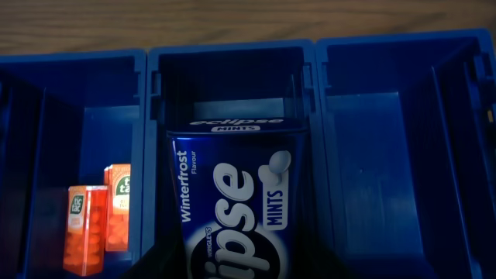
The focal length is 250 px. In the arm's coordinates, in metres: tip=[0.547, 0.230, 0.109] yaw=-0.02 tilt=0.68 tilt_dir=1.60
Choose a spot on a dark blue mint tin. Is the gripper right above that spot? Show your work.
Dark blue mint tin: at (232, 209)
Going straight down, the gripper lands at: (247, 219)
Gap right in the picture ≈ -0.002 m
Gap up in the picture ≈ 0.007 m
Picture right, in the arm's axes = (cos(yaw), sin(yaw)) = (cos(-0.02), sin(-0.02)) = (1.000, -0.020)
Picture up, in the arm's axes = (-sin(yaw), cos(yaw)) = (0.020, 1.000)
Move = gap right × picture right + gap up × picture up = -0.002 × (1.000, -0.020) + 0.007 × (0.020, 1.000) = (-0.002, 0.007) m
Goal = tip + move = (0.547, 0.230) + (-0.002, 0.007) = (0.545, 0.237) m
Length of the move = √((-0.002)² + 0.007²) = 0.007 m
Lined up (within 0.02 m)? 0.007 < 0.02, so yes
